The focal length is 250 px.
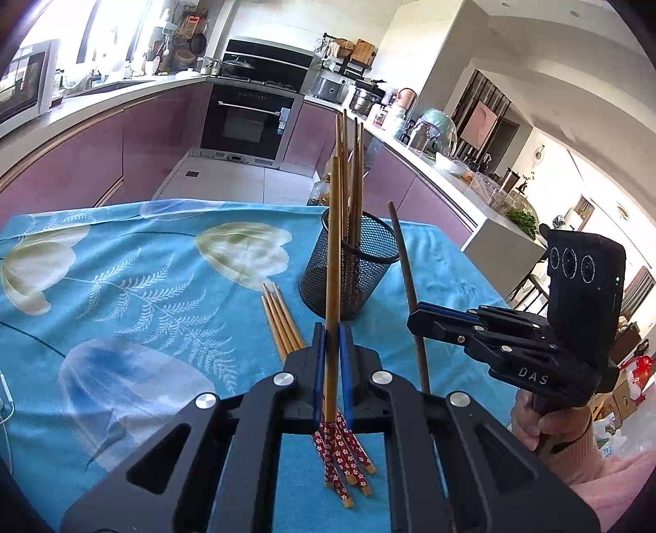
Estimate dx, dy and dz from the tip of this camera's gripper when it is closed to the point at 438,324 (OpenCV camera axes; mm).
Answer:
(72, 5, 24)

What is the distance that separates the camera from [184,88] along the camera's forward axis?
1.186 m

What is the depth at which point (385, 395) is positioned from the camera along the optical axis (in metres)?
0.073

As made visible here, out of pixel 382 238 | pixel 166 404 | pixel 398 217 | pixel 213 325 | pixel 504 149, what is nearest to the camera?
pixel 166 404

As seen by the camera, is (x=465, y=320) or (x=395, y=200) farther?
(x=395, y=200)

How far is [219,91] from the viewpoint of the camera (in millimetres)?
1663

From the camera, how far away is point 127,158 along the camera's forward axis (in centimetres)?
77.1

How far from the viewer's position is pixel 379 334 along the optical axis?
28.8cm

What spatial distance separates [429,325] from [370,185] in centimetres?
136.7

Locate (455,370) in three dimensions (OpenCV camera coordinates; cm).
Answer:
(16.3, 13.6, 27.9)

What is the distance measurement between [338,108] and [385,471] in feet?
7.887

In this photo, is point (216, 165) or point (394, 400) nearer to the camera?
point (394, 400)

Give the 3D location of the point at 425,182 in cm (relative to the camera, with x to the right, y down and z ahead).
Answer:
(39.2, -34.1, 94.7)

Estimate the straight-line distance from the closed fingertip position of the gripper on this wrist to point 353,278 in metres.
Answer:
0.118

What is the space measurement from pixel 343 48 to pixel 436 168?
7.053 feet

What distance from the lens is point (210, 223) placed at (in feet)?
1.037

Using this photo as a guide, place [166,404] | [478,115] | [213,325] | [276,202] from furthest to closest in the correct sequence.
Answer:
[478,115], [276,202], [213,325], [166,404]

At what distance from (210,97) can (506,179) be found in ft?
7.586

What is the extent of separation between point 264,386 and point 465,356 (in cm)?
32.2

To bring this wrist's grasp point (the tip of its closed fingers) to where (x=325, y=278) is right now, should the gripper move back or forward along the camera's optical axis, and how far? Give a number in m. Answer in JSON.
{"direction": "forward", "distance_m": 0.125}

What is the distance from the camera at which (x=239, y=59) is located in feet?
5.645

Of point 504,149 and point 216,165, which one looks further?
point 504,149

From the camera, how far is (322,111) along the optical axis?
201.7cm

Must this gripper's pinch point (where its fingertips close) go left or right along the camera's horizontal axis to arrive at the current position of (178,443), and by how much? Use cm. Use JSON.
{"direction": "left", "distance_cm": 4.4}

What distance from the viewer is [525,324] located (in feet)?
0.506

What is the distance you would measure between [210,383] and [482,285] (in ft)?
1.758

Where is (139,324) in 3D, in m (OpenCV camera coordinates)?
(-0.179, 0.055, 0.182)
